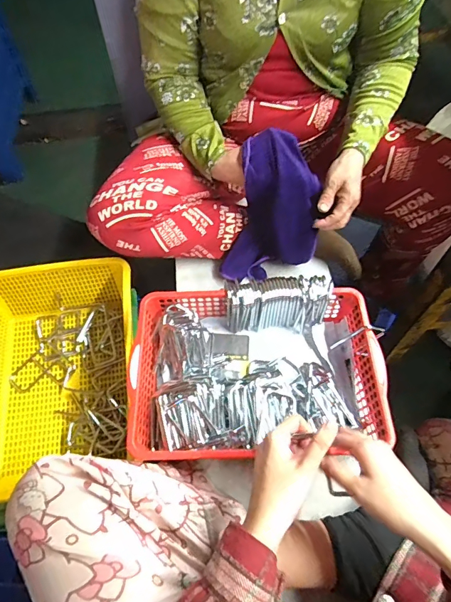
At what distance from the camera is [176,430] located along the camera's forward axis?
0.565 meters

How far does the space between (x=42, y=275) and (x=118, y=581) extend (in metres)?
0.556

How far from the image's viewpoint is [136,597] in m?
0.416

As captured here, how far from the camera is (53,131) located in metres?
1.827

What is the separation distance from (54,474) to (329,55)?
0.747 m

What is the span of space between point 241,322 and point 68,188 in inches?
61.67

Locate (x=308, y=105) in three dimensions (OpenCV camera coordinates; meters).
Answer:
(0.150, -0.355, 0.720)

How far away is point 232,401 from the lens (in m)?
0.588

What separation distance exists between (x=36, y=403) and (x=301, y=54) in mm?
777

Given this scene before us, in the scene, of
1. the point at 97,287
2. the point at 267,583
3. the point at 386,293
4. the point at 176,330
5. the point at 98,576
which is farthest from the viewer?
the point at 386,293

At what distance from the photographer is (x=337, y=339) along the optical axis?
27.44 inches

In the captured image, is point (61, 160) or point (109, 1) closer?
point (109, 1)

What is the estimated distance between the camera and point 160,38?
648 mm

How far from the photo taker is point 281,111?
2.374 ft

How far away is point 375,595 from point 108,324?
0.619 m

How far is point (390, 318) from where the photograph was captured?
1.033 m

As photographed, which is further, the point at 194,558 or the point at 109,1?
the point at 109,1

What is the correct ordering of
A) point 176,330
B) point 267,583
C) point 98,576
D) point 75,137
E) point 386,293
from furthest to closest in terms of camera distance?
point 75,137 > point 386,293 > point 176,330 > point 98,576 > point 267,583

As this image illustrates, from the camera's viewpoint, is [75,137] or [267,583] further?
[75,137]

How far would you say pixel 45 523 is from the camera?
445mm

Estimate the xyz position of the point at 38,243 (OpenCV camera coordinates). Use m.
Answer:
(-0.427, -0.132, 0.903)

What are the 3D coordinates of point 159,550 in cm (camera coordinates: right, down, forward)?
(-7.7, 29.1, 46.3)

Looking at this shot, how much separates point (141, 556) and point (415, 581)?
1.033ft
